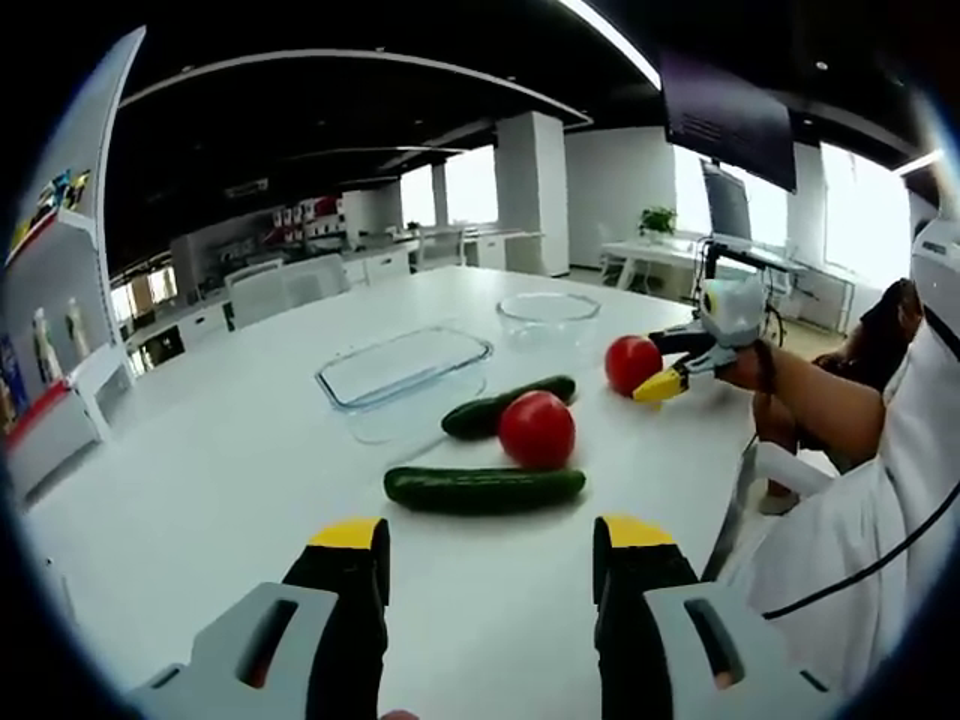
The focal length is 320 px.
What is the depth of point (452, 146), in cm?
498.8
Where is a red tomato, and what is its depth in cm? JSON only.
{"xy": [537, 431], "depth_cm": 24.7}
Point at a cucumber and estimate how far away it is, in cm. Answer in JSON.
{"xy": [458, 491], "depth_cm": 22.0}
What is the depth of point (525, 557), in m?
0.191
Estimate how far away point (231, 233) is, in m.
4.335
